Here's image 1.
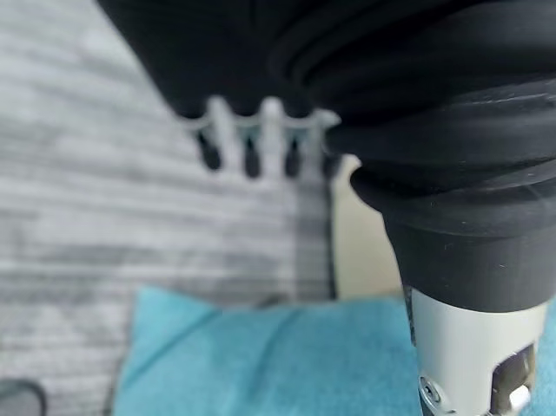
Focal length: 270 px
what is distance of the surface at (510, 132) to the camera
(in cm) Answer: 5.2
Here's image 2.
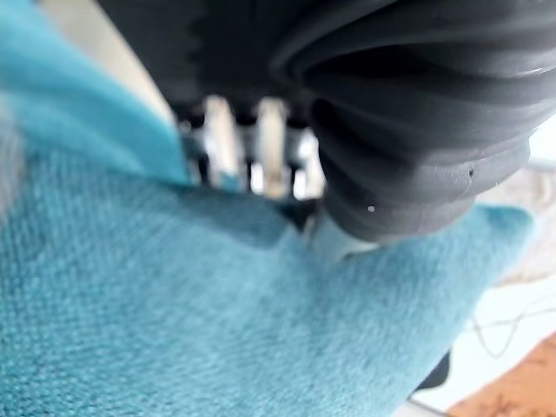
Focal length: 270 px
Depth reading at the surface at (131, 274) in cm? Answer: 8.0
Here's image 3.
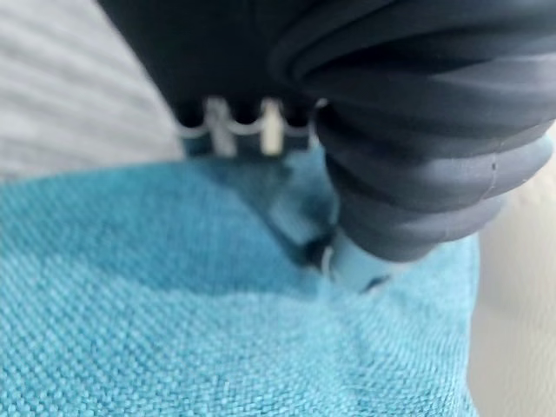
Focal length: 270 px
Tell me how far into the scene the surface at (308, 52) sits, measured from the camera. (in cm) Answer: 6.5
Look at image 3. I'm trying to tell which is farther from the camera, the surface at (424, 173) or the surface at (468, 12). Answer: surface at (424, 173)
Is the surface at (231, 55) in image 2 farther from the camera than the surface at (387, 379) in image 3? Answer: no
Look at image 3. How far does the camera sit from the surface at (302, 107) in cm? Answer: 11.1
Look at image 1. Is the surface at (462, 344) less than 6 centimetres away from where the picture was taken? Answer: no
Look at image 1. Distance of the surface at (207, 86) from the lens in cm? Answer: 9.0
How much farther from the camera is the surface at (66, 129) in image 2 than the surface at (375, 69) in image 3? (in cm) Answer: 3.3
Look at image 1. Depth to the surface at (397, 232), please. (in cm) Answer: 8.8
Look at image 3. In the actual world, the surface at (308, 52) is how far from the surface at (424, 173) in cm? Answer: 4.1
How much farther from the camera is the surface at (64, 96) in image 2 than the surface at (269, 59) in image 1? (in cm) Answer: 3.4
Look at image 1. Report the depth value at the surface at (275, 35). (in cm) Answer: 6.6
